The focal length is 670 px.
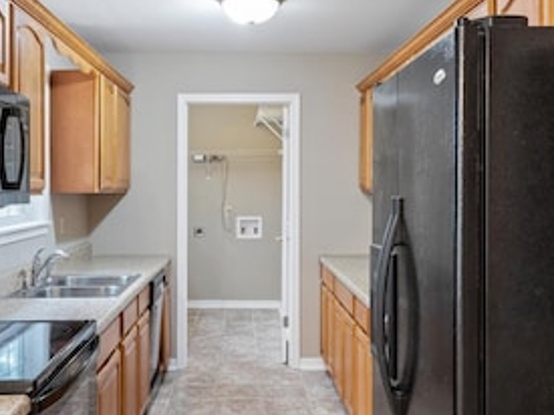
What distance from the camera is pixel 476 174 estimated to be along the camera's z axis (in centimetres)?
137

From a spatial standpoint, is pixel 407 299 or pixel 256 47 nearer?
pixel 407 299

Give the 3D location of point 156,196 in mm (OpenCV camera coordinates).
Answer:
(-902, -83, 4928)

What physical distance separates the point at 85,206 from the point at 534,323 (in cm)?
394

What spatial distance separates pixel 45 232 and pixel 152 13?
138 centimetres

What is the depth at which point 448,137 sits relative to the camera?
1.45 meters

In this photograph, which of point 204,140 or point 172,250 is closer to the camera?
point 172,250

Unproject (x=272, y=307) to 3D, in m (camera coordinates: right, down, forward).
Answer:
(-0.06, 1.12, 7.54)

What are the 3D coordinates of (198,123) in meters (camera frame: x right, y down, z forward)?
(-0.90, -0.94, 7.51)

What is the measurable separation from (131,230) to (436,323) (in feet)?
12.1

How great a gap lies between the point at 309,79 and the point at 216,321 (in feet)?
9.83

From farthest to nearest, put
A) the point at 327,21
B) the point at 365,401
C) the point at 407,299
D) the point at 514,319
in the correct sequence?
the point at 327,21 → the point at 365,401 → the point at 407,299 → the point at 514,319

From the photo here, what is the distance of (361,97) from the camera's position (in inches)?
192

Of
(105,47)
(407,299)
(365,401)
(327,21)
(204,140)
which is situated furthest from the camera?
(204,140)

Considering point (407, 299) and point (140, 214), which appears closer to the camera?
point (407, 299)

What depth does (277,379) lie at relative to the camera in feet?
15.6

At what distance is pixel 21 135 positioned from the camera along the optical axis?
2.27m

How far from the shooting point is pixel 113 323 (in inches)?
109

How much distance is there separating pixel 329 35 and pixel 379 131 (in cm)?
231

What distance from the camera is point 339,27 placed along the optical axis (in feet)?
13.4

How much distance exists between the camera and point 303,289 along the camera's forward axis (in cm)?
501

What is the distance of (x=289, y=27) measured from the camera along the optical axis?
4070 millimetres

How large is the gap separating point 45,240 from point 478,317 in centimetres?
297
